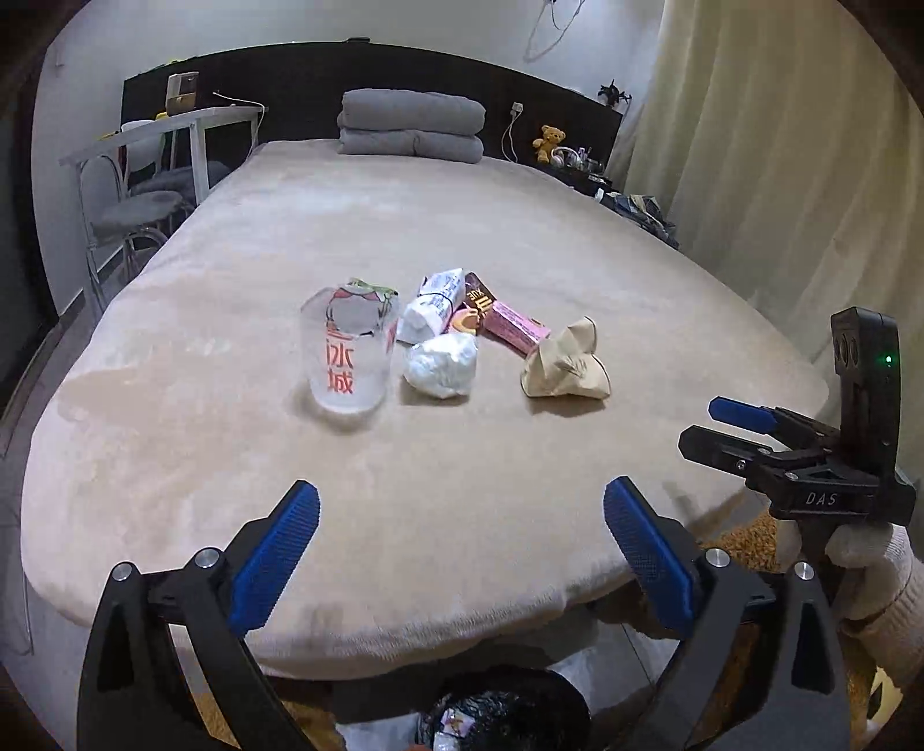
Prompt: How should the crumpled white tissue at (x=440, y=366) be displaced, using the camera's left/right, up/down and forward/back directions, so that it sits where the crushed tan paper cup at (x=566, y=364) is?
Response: Right: 101 mm, up: 3 mm, forward: 29 mm.

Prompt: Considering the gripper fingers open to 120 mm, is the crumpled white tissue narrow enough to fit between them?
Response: Yes.

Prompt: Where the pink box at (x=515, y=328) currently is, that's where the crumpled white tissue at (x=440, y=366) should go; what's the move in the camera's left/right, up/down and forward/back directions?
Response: Right: 67 mm, up: 42 mm, forward: 88 mm.

